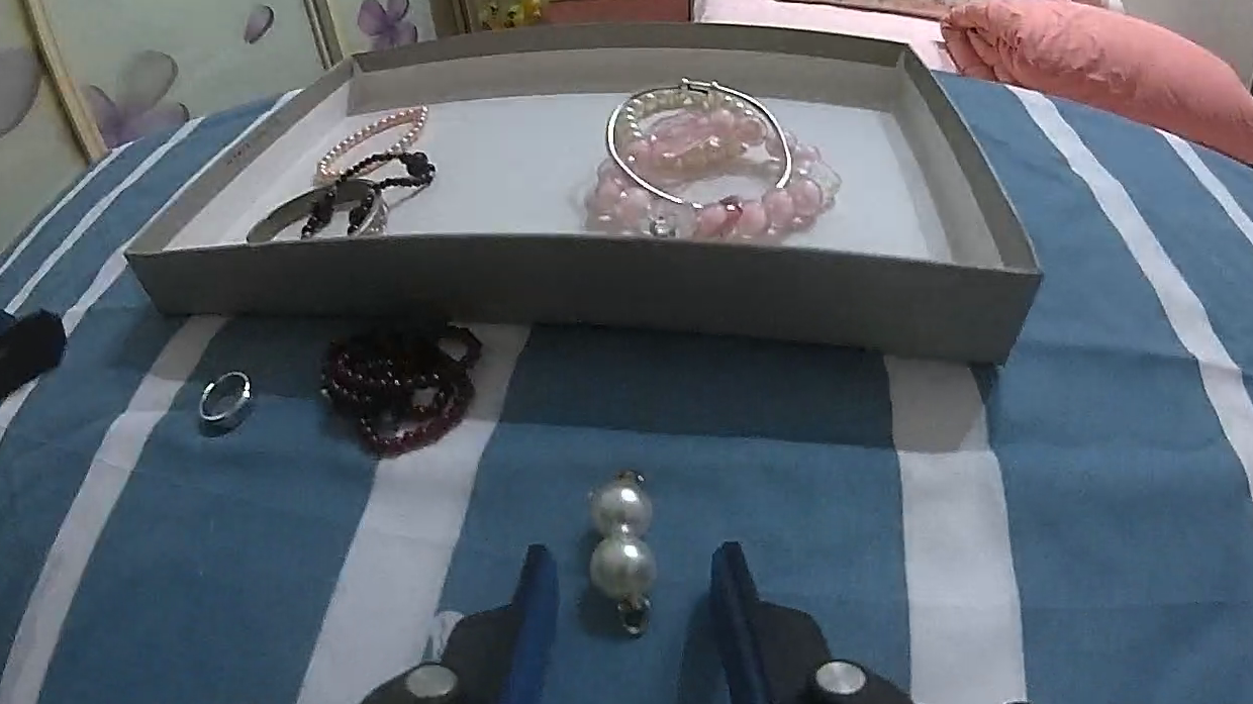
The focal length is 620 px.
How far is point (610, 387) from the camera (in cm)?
16.5
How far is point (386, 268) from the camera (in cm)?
16.9
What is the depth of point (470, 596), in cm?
12.9
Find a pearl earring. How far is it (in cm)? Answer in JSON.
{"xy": [623, 572], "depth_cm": 12.1}
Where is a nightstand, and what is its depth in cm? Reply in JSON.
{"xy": [606, 2], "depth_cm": 158.6}
